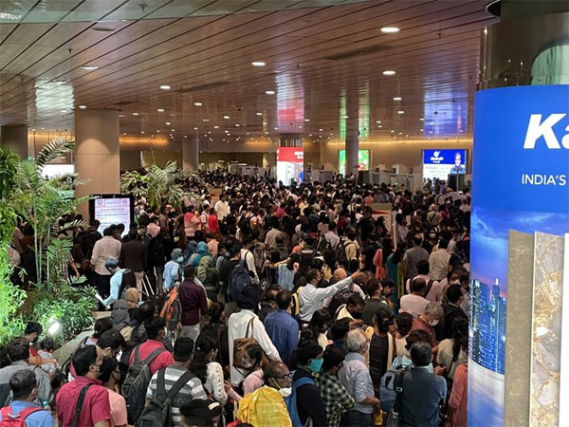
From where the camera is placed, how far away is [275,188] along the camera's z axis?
30.2 meters

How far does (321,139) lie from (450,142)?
9004 millimetres

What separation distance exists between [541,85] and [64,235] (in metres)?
9.40

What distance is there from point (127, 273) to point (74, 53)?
339 centimetres

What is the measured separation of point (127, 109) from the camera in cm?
2138

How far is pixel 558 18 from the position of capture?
402cm

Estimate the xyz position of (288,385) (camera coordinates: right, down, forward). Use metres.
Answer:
(0.03, 1.25, 4.92)

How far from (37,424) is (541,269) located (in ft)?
10.5

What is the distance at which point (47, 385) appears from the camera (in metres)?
5.62

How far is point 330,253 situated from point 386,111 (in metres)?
11.1

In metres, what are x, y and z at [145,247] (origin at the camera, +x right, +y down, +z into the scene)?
(-2.50, 0.61, 12.18)

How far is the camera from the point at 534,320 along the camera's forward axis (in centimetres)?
380

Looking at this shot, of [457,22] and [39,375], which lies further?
[457,22]

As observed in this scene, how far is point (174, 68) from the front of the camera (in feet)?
37.8

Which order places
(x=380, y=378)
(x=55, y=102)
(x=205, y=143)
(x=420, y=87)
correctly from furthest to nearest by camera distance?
(x=205, y=143), (x=55, y=102), (x=420, y=87), (x=380, y=378)

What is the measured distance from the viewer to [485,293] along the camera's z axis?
4.21 meters

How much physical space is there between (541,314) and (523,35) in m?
1.68

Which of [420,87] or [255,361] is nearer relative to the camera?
[255,361]

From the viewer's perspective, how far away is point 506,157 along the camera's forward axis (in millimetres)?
4039

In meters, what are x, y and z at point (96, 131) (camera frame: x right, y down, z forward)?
(-5.51, -2.40, 19.80)

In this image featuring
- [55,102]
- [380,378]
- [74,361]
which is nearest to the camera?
[74,361]

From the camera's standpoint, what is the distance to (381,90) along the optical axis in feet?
46.4
